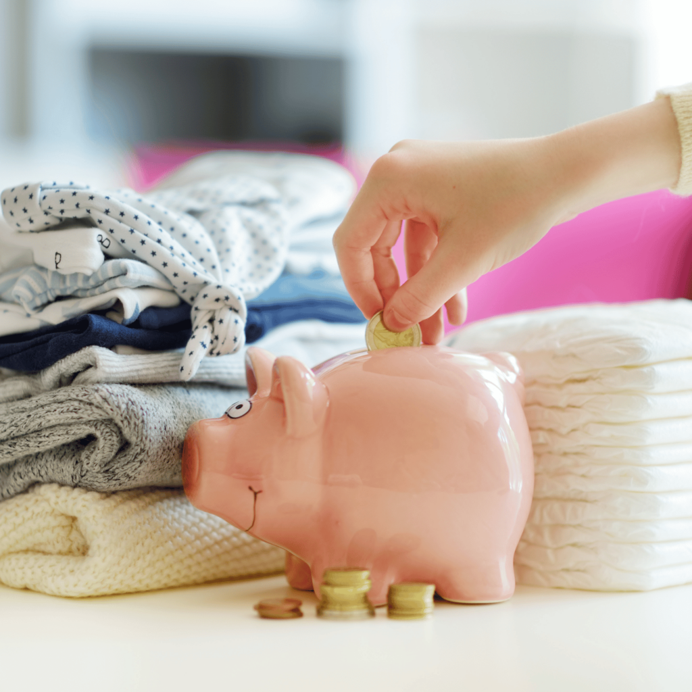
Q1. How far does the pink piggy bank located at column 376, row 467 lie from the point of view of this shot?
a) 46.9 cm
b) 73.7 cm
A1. a

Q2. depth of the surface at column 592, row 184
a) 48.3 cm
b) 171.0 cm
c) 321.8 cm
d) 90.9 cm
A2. a

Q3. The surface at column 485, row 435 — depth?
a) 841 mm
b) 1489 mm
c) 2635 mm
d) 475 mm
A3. d

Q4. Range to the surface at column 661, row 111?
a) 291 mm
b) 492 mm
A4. b

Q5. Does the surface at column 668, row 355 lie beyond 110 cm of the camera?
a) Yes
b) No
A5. b

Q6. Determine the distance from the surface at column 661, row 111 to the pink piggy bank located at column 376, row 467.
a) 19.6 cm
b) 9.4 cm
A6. a

